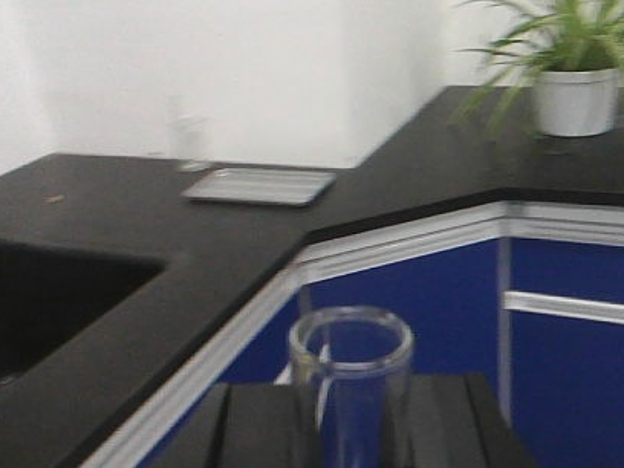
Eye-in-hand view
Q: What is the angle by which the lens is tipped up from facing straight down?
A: 67 degrees
